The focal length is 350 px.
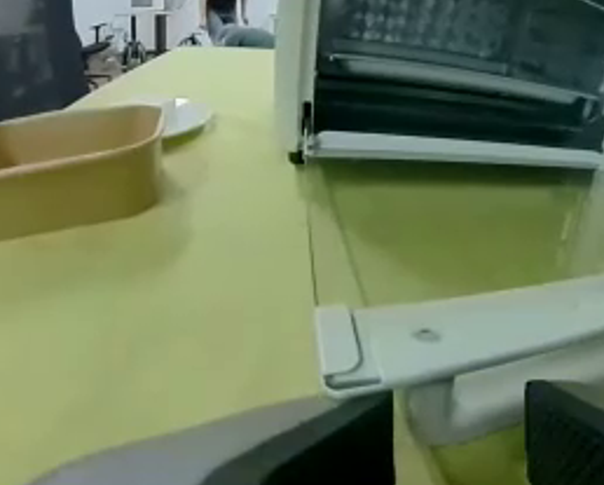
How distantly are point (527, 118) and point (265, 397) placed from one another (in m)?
0.36

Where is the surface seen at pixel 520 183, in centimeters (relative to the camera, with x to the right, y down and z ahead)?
(20.4, -5.6, 28.8)

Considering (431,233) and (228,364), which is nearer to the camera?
(228,364)

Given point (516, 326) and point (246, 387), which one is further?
point (246, 387)

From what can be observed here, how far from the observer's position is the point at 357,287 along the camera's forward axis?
0.631 feet

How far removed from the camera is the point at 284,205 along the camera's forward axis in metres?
0.26

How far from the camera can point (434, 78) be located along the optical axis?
0.29 metres

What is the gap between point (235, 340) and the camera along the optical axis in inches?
6.63

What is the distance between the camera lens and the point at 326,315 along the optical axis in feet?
0.40

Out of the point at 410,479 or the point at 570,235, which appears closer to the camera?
the point at 410,479

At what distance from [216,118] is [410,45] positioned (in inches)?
9.42

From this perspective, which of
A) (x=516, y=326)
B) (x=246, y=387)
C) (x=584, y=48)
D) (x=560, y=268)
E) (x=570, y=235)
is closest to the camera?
(x=516, y=326)

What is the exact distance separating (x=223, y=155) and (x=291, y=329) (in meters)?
0.21

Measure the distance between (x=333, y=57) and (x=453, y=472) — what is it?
11.57 inches

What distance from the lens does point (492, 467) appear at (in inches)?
4.15

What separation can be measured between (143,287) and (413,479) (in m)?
0.16

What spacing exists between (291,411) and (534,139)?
14.47 inches

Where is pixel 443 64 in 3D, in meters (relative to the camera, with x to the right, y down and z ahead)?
(0.117, -0.164, 0.280)

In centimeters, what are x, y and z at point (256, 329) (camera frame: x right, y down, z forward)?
(-2.2, 4.0, 17.3)

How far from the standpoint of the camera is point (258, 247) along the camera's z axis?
8.81 inches

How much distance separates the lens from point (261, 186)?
0.934ft

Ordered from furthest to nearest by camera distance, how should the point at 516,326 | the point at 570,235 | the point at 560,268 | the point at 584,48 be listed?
the point at 584,48 > the point at 570,235 > the point at 560,268 > the point at 516,326

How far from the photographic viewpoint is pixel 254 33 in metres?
2.52
